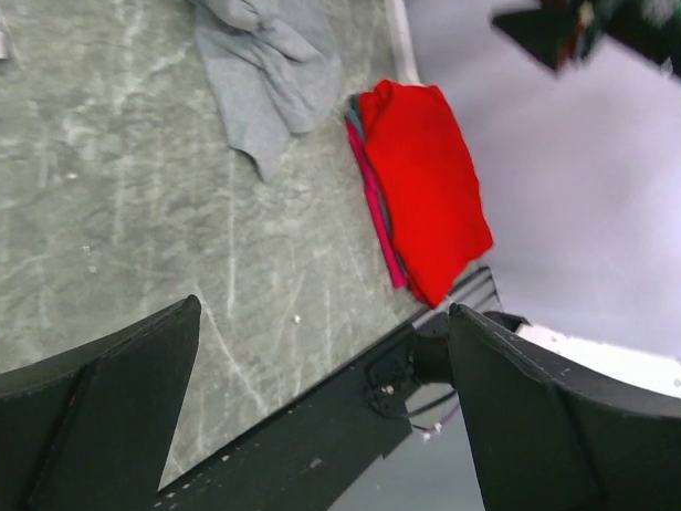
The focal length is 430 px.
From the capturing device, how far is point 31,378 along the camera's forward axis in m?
0.080

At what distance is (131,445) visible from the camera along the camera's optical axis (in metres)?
0.101

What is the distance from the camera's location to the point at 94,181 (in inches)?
13.40

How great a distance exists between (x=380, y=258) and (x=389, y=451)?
0.801 feet

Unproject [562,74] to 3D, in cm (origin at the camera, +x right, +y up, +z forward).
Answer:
(32.8, 26.7, 63.6)

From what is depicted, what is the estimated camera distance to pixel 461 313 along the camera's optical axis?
135 mm

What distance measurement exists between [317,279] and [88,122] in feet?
0.878

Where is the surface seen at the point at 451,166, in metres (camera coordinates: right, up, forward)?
(0.166, 0.133, 0.646)

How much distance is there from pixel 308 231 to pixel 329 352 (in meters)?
0.139

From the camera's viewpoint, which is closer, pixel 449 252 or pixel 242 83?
pixel 242 83

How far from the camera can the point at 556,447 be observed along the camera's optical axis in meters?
0.074

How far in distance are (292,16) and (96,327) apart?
0.410 metres

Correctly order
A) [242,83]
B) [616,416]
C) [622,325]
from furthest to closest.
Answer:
[622,325] > [242,83] > [616,416]

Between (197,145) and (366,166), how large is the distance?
0.230m

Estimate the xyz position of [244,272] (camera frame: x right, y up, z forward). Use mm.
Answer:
(-94, -17, 427)

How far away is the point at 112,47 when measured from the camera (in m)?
0.368

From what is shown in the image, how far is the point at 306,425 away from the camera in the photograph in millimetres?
448

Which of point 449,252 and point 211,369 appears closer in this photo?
point 211,369

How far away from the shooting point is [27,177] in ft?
1.013

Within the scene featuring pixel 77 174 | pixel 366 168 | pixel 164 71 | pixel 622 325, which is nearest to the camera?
pixel 77 174

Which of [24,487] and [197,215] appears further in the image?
[197,215]

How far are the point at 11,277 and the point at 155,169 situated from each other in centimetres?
13.9

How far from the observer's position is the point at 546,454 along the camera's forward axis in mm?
78
